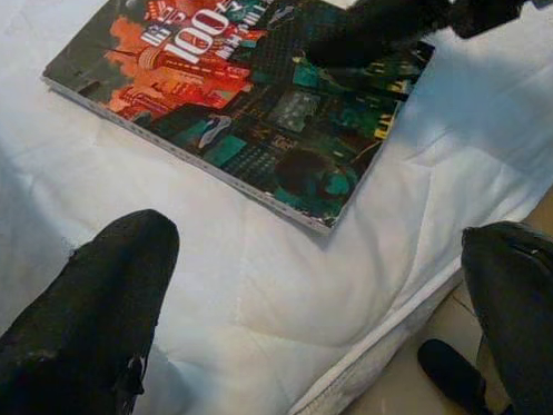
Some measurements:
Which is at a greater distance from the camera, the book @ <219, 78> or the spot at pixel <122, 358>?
The book @ <219, 78>.
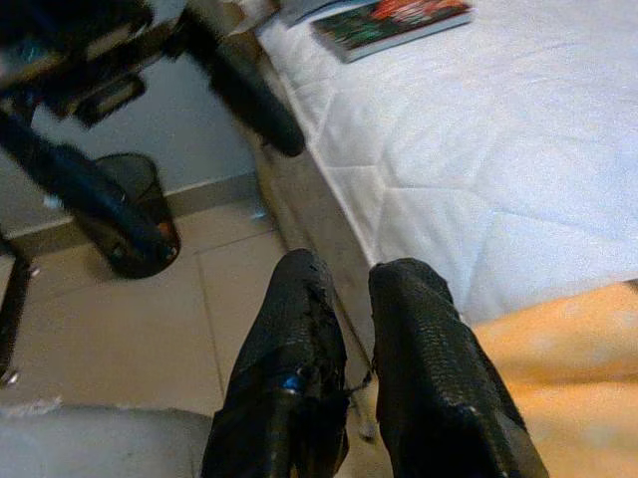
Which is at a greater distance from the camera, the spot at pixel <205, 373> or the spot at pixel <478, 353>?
The spot at pixel <205, 373>.
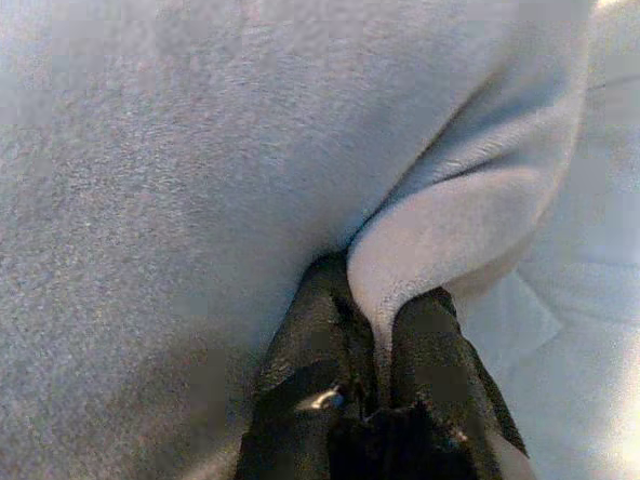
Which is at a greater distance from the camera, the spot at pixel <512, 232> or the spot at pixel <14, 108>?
The spot at pixel <512, 232>.
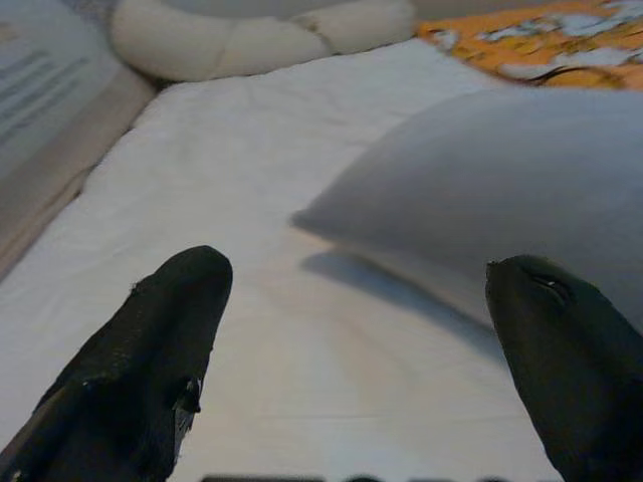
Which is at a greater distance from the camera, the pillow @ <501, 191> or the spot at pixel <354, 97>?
The spot at pixel <354, 97>.
